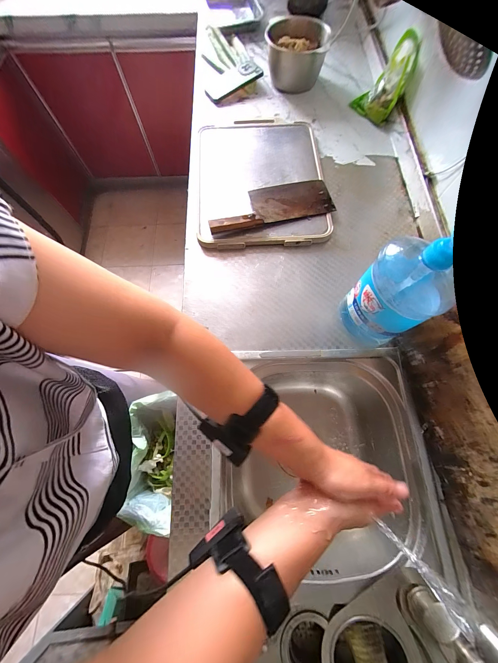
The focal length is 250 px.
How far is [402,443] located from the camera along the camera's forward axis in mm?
455

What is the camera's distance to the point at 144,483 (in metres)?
0.567

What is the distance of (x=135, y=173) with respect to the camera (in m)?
1.428

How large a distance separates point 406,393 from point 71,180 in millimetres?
1672

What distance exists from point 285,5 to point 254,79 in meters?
0.318

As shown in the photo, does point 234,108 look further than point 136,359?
Yes

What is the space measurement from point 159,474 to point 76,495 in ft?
1.199

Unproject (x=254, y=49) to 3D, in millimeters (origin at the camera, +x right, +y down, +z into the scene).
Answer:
(17, -810, 725)

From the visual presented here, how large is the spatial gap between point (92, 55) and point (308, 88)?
816 millimetres

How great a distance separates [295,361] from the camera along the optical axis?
1.612ft

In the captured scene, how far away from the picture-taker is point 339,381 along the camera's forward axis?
0.586 m

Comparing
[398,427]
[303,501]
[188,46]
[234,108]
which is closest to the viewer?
[303,501]

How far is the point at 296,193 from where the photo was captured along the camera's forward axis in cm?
57.7

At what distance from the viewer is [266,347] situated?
0.495 meters

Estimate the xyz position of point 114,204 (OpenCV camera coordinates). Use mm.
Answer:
(-731, -691, 1370)

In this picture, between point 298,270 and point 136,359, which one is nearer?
point 136,359

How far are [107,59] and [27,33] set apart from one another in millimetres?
227

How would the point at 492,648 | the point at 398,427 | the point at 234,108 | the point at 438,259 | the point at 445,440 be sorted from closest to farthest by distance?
the point at 492,648
the point at 438,259
the point at 445,440
the point at 398,427
the point at 234,108

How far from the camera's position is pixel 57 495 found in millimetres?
232

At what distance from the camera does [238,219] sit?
1.770 feet

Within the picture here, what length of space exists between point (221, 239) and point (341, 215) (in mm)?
281

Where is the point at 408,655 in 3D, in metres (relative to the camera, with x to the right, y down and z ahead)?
(0.223, 0.451, 0.352)
